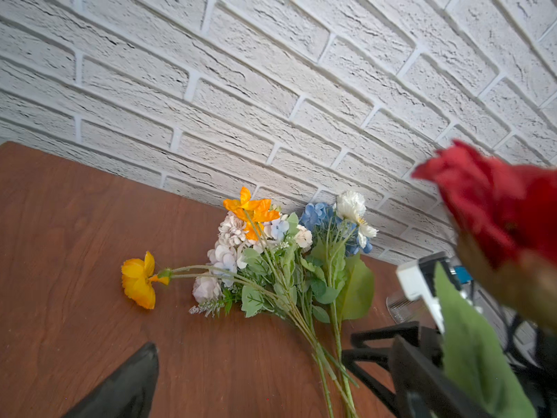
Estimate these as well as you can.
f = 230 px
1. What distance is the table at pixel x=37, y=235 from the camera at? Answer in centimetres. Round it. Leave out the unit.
29
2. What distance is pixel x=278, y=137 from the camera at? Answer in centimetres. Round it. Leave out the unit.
44
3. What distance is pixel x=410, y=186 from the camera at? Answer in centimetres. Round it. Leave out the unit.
56
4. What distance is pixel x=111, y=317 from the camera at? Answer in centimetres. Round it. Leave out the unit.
27
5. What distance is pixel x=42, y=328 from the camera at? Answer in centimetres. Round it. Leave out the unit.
23
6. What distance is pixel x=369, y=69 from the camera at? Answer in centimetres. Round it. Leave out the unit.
39
